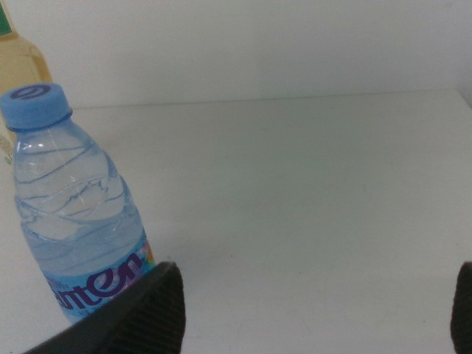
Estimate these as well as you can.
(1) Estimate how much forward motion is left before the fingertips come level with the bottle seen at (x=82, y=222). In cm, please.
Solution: 12.5 cm
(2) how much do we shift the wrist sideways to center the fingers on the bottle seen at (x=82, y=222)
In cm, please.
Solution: 12.6 cm left
